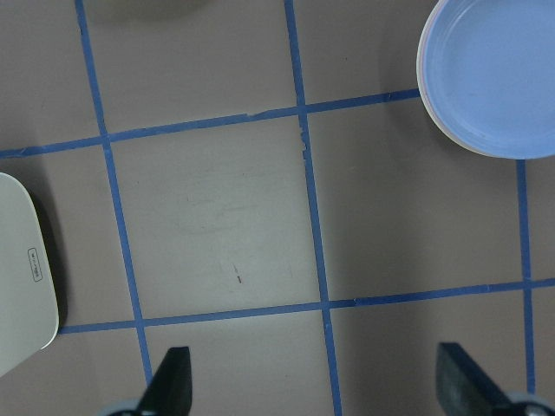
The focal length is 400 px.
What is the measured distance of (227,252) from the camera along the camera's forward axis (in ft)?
1.64

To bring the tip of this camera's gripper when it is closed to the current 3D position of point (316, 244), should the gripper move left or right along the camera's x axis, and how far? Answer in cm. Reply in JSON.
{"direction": "right", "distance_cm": 3.2}

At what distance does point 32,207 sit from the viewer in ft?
1.61

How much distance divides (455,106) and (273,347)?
361 mm

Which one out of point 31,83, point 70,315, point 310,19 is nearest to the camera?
point 310,19

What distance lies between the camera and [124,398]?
21.33 inches

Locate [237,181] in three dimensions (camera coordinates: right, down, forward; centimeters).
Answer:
(-5.1, -3.4, 48.3)

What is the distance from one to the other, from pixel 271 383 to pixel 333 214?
0.23 meters

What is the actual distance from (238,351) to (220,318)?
0.05 m

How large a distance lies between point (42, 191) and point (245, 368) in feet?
1.12

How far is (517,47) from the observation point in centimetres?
43.3

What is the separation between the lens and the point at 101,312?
1.721 feet

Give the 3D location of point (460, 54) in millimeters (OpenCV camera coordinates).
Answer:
(196, -170, 438)

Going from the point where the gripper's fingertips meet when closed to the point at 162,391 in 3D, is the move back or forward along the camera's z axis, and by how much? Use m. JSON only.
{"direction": "back", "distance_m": 0.045}

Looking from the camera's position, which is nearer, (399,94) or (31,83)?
(399,94)

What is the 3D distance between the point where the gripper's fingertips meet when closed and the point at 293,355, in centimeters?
37.6

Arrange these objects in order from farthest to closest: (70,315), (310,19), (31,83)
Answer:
1. (70,315)
2. (31,83)
3. (310,19)

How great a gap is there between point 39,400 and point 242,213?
1.282 ft

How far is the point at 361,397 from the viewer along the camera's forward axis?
20.29 inches

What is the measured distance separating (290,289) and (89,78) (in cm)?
35.3

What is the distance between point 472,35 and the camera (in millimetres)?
434

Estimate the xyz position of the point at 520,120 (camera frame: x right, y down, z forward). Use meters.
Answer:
(0.266, -0.099, 0.442)

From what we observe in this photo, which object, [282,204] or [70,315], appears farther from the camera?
[70,315]

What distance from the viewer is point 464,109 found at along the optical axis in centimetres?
44.5

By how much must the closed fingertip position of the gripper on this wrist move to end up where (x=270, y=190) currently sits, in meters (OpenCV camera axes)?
(-0.023, -0.081, 0.321)

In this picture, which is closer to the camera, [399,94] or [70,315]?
[399,94]

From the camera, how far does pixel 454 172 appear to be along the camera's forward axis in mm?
465
